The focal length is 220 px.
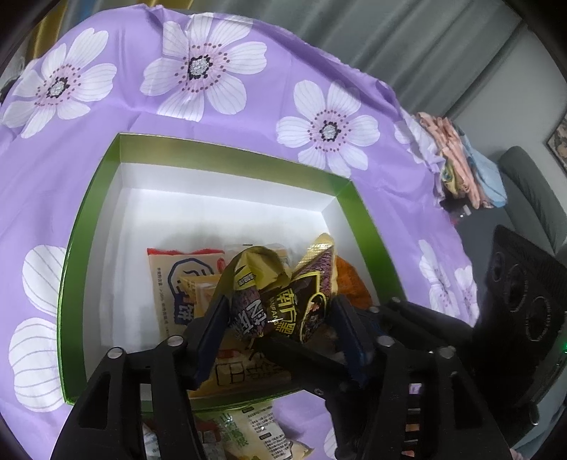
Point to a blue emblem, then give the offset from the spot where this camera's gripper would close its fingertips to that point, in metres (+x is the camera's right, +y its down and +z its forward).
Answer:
(174,280), offset (-0.084, -0.005, 0.024)

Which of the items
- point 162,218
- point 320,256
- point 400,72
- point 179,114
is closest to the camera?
point 320,256

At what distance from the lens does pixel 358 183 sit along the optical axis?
418mm

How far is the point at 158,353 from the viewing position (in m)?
0.063

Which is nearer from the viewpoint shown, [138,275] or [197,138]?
[138,275]

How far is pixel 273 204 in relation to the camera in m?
0.272

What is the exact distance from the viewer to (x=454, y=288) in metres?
0.468

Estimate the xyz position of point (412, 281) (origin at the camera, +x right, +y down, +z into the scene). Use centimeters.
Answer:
(23.5, 7.2, 33.6)

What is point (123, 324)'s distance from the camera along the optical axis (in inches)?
5.00

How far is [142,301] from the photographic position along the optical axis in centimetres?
14.4

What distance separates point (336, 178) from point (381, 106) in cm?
32.8

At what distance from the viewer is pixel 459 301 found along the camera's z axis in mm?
449

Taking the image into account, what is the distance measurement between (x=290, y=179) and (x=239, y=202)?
0.064m

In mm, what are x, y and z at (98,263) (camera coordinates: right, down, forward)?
(-143, 17, 126)

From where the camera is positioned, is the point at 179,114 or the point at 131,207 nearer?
the point at 131,207

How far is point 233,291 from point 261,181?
15.5cm

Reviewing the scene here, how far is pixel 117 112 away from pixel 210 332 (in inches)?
14.78

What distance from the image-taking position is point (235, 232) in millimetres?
225
